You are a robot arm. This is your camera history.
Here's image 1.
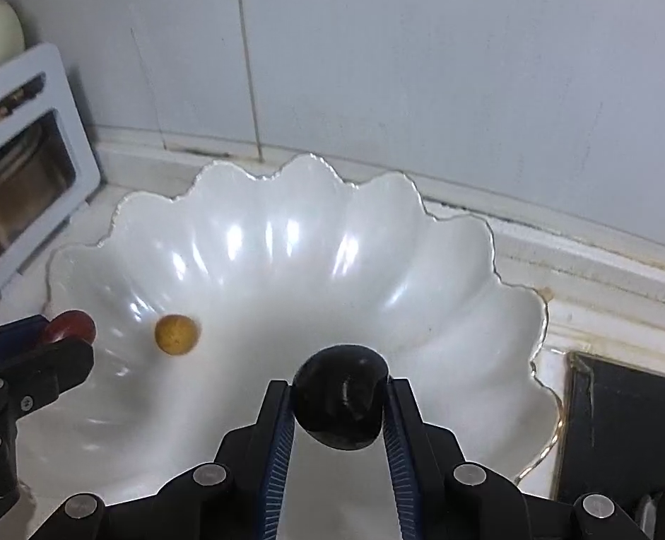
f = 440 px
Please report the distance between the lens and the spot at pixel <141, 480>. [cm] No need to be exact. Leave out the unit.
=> 20
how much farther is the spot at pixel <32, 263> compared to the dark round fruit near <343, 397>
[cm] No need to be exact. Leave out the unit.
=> 22
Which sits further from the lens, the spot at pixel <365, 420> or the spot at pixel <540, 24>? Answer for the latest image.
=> spot at pixel <540, 24>
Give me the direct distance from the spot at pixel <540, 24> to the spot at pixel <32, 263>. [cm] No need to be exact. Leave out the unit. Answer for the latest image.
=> 43
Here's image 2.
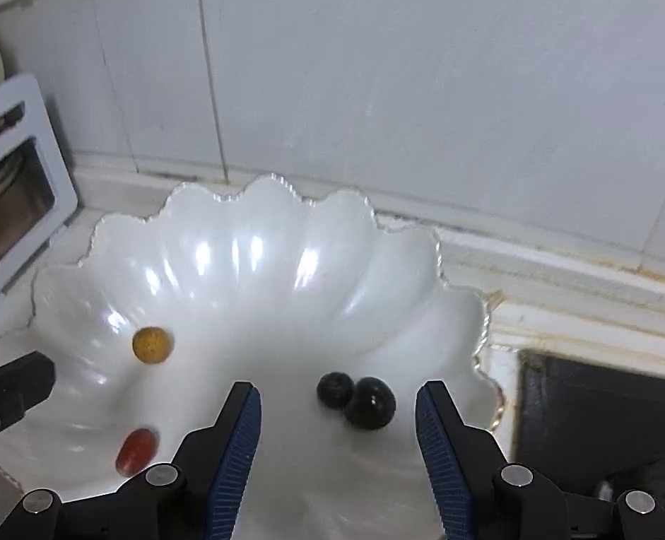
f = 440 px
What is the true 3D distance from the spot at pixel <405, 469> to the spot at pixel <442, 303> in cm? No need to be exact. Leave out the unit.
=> 10
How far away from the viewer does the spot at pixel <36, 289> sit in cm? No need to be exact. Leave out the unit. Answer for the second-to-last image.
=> 31
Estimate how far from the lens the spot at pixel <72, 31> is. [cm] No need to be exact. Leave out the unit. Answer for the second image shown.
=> 29
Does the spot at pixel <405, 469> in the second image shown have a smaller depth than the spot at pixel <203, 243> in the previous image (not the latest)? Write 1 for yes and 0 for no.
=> 1
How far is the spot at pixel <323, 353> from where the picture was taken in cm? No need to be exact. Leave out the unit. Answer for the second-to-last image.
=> 12
